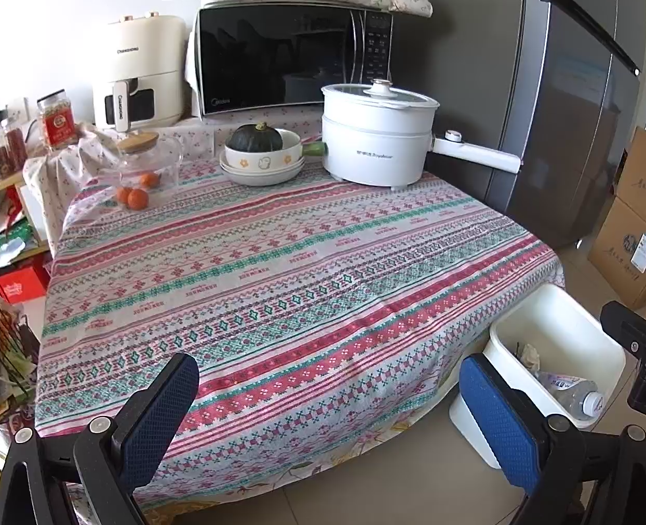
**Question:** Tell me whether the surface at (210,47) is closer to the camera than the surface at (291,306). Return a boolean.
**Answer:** False

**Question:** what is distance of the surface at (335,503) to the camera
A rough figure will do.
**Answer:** 16 in.

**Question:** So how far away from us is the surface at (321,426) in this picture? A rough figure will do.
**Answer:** 11 in.

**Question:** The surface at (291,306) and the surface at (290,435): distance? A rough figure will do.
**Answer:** 6 in.

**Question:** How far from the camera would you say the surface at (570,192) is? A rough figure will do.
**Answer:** 30 in.

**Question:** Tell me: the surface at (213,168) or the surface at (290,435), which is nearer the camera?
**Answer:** The surface at (290,435).

